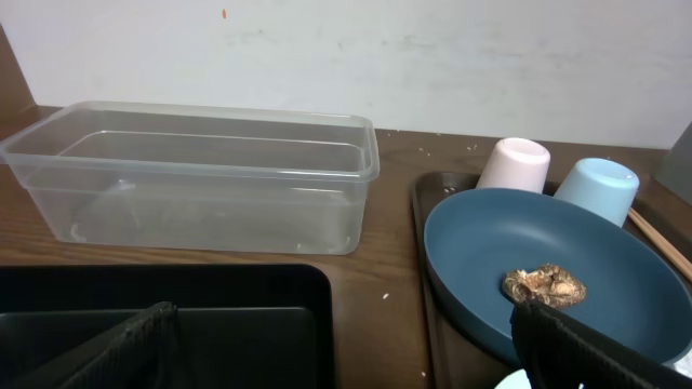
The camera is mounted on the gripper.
Operator: How far is the brown serving tray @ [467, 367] in front of your fingers, counting only the direction they point? Reply in plain English.
Robot: 10.1 cm from the fingertips.
Operator: Would you say the big dark-blue round dish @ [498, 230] is left or right of the gripper? Reply in plain English.
Robot: The big dark-blue round dish? right.
Operator: left or right to line up w/ the brown serving tray? Reply in plain English.
Robot: My answer: right.
